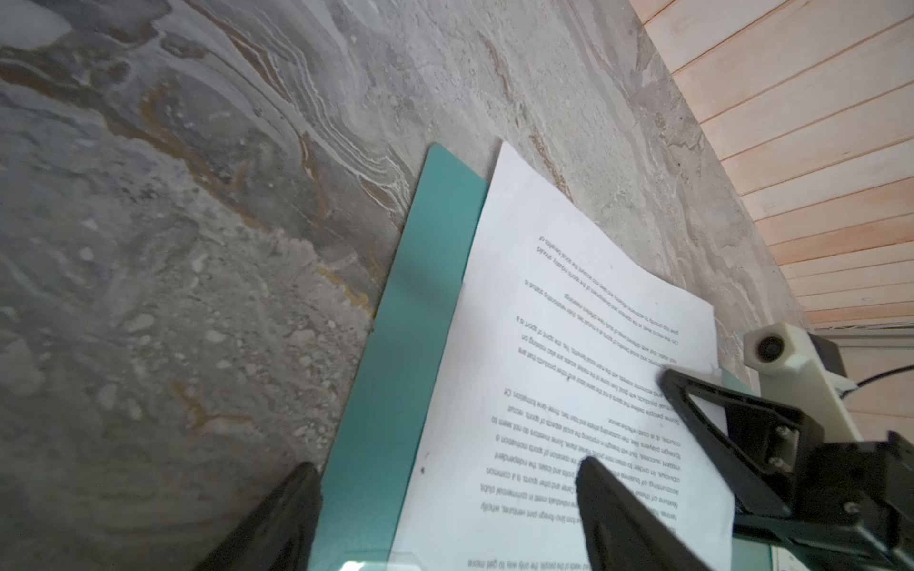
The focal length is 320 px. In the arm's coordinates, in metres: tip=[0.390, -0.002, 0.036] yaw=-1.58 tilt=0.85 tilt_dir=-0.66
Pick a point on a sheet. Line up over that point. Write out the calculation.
Sheet: at (569, 328)
Where the gripper would land: (402, 457)
Offset right in the picture ≈ 0.102 m
Offset up in the picture ≈ 0.047 m
Picture right, in the arm's axes = (cos(yaw), sin(yaw)) = (cos(-1.58), sin(-1.58)) = (-0.009, -1.000)
Picture up, in the arm's axes = (-sin(yaw), cos(yaw)) = (1.000, -0.009)
Move = offset right × picture right + offset up × picture up = 0.102 × (-0.009, -1.000) + 0.047 × (1.000, -0.009) = (0.046, -0.102) m
New position = tip + move = (0.390, -0.002) + (0.046, -0.102) = (0.436, -0.104) m
Distance to move = √(0.046² + (-0.102)²) = 0.112 m
Lined up before moving (within 0.02 m)? 0.112 ≥ 0.02, so no
